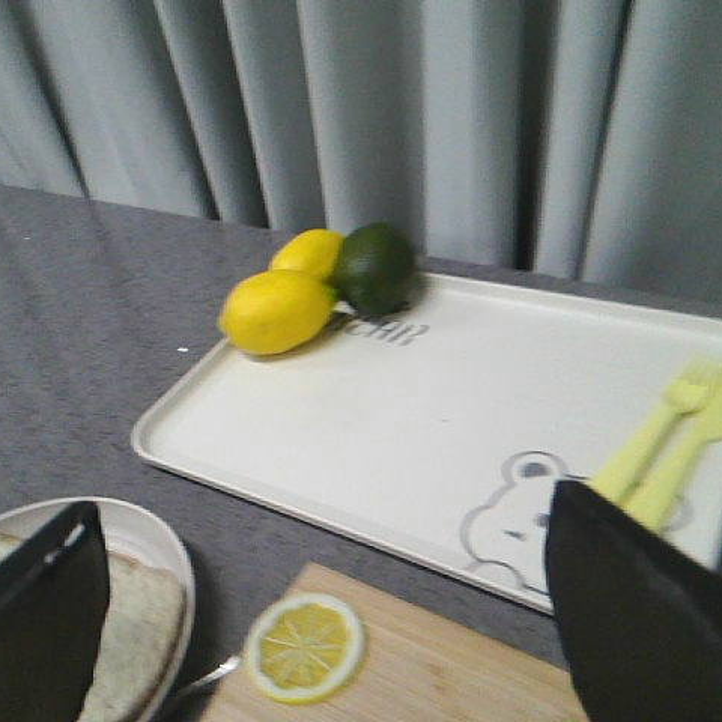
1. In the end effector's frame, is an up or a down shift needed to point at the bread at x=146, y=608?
down
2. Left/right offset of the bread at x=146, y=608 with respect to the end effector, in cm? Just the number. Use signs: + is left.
9.0
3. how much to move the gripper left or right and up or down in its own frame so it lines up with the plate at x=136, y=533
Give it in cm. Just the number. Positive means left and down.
(11.4, 19.3)
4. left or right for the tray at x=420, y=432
right
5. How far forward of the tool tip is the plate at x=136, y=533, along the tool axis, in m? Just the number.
0.281
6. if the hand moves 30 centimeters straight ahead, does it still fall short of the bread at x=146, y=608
No
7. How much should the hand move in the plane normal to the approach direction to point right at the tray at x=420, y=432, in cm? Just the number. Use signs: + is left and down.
(-6.4, 16.1)
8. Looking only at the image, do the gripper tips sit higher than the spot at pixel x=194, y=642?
Yes
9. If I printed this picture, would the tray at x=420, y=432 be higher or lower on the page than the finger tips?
Higher
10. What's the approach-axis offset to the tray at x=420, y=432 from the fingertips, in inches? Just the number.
13.8
